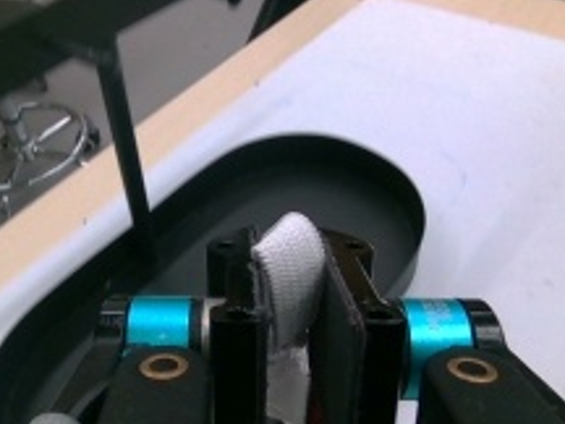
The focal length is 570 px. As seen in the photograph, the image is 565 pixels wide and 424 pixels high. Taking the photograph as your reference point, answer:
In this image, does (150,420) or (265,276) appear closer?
(150,420)

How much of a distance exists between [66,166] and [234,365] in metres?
1.370

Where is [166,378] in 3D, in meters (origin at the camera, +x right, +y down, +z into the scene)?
(-0.014, 0.020, 0.066)

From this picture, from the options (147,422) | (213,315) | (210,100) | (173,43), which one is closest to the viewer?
(147,422)

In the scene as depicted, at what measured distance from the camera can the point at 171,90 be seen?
5.386 feet

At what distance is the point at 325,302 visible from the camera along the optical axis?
97 millimetres

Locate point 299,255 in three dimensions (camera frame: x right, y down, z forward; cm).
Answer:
(0.3, 0.8, 10.2)

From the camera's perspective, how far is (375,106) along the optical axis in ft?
1.571

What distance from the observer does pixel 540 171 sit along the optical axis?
41.6 centimetres

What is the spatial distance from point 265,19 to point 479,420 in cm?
147.2

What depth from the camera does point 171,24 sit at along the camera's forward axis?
190.8 cm

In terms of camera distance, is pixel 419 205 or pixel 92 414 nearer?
pixel 92 414

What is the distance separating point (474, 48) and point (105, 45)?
390 millimetres

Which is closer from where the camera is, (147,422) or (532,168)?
(147,422)

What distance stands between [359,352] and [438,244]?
30.9cm

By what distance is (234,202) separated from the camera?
0.406 m

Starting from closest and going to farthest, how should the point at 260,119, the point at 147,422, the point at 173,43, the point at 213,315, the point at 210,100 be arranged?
the point at 147,422 → the point at 213,315 → the point at 260,119 → the point at 210,100 → the point at 173,43

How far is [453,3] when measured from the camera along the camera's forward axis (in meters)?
0.627

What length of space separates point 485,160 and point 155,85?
1381 millimetres

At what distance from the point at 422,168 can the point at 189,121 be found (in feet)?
0.679

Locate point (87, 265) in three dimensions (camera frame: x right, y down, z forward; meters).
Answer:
(-0.118, 0.032, 0.334)

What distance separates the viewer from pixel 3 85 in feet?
0.672

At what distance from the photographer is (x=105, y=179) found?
442 millimetres
